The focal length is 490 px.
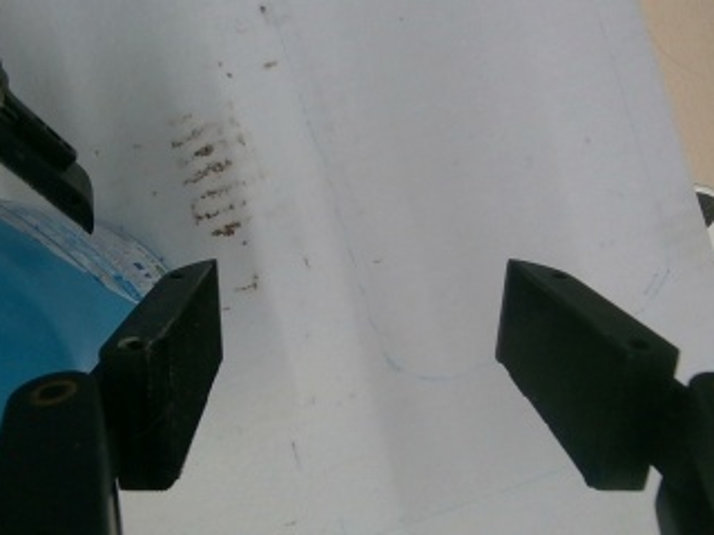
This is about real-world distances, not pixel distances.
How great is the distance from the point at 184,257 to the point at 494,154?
184 millimetres

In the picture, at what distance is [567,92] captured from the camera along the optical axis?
11.31 inches

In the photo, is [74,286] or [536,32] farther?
[536,32]

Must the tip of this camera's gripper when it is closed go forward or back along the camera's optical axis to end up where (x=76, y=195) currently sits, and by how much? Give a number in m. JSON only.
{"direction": "forward", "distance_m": 0.033}

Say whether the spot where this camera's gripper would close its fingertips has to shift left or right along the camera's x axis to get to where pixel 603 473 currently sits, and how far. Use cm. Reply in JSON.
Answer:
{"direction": "right", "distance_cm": 3.8}

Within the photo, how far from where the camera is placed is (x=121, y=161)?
257mm

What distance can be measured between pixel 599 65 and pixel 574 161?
0.057 meters

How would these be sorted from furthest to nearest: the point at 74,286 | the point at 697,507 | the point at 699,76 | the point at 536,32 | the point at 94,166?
the point at 699,76, the point at 536,32, the point at 94,166, the point at 74,286, the point at 697,507

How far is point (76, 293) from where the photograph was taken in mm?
127

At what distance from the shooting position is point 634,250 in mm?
293

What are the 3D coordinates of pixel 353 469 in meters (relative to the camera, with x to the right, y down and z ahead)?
(-0.002, 0.114, 0.274)

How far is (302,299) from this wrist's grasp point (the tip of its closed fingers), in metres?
0.160

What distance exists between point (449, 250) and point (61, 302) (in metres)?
0.207

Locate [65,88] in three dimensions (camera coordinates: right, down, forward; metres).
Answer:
(-0.160, -0.099, 0.253)

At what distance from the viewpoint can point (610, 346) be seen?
7.4 centimetres

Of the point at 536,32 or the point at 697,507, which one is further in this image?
the point at 536,32

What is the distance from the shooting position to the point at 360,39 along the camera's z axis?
272 millimetres

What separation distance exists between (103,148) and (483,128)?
21.2 cm

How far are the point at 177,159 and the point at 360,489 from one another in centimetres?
21.1

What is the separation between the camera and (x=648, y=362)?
7.0 centimetres

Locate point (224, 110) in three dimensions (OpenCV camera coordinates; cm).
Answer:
(-7.4, -8.7, 26.3)

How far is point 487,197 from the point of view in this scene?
0.282 metres

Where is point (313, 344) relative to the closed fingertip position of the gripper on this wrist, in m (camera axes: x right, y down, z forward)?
(-0.024, 0.037, 0.158)

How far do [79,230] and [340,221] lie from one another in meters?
0.133

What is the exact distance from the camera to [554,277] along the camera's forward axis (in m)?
0.094

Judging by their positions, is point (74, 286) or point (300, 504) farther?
point (300, 504)

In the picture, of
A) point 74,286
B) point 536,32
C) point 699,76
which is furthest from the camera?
point 699,76
